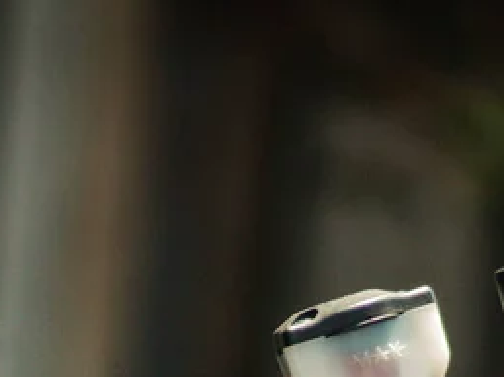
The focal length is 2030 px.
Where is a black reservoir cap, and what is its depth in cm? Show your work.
Location: (348, 313)
Edge pixels: (274, 335), (434, 293)
Span in pixels = sqrt((434 - 274)**2 + (335 - 293)**2) = 165 px
Real span ~ 4.8 cm
Distance = focal length * real span / span in pixels = 2030 * 4.8 / 165 = 59.1 cm
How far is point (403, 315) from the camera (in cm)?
59.6
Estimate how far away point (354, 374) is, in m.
0.59
